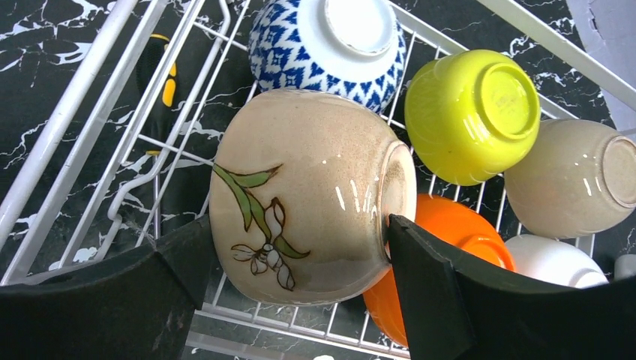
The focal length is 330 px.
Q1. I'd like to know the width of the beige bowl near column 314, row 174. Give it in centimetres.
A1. About 9.2 cm across.

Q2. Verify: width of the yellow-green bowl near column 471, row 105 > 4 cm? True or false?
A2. True

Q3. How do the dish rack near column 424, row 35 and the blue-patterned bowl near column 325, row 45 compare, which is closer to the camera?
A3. The blue-patterned bowl is closer to the camera.

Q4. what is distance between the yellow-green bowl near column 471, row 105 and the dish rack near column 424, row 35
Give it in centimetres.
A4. roughly 8.7 cm

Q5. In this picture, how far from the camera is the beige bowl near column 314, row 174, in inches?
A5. Roughly 4.8 in.

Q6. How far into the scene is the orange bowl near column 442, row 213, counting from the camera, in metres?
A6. Its depth is about 0.220 m.

